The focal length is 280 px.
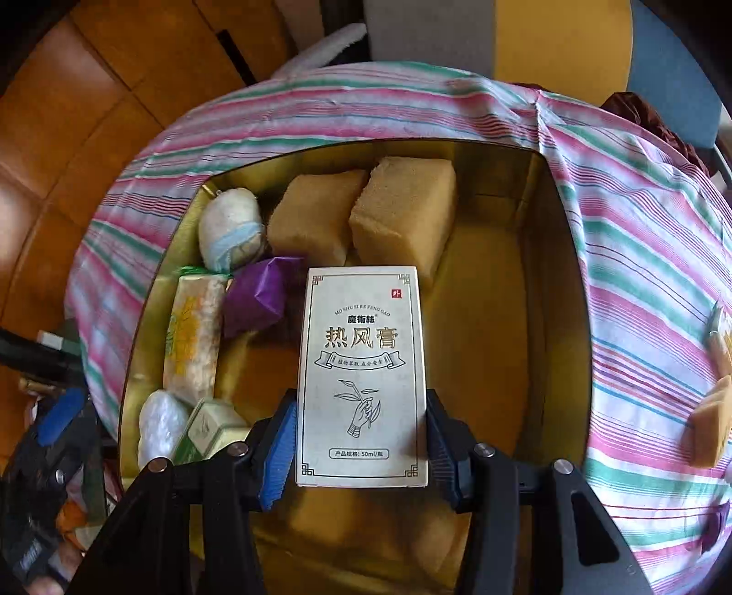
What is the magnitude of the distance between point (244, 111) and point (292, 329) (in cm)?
39.9

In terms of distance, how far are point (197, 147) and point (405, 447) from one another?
49.9cm

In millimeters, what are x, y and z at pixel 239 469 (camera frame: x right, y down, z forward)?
(-35, 44, 69)

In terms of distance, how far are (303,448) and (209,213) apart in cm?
19.4

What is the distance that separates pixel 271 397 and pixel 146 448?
0.111 meters

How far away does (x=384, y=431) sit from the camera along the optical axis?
101 mm

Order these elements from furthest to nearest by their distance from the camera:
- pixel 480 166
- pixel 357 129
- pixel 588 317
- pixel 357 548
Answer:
pixel 357 129 → pixel 480 166 → pixel 357 548 → pixel 588 317

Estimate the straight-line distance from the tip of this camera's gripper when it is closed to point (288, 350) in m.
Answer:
0.076

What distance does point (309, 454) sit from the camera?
9.9 cm

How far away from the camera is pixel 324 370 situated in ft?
0.359

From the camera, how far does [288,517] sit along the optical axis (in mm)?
148

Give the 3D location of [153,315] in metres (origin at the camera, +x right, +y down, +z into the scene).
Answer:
(-0.161, -0.004, 0.176)

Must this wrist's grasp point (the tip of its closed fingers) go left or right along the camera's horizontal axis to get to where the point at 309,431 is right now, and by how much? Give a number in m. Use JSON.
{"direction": "left", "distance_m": 0.020}

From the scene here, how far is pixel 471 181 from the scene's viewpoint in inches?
6.75

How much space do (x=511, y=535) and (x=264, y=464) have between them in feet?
0.225

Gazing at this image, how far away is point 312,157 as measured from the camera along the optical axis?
18.0cm

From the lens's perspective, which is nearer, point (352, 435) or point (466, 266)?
point (352, 435)

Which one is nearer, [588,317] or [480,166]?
[588,317]

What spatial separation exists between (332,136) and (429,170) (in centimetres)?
16.0

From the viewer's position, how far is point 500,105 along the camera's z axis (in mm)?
198

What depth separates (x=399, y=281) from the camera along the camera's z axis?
123 mm

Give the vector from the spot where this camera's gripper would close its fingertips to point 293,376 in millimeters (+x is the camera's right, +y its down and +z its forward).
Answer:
(-44, 1, 49)

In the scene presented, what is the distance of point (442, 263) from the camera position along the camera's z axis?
17.7 cm

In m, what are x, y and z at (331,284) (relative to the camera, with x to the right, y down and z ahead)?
(-0.012, -0.016, 0.124)

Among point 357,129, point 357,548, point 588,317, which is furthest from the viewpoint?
point 357,129

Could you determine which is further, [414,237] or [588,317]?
[414,237]

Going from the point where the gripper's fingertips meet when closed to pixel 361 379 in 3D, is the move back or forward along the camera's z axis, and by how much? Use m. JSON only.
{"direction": "back", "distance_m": 0.022}
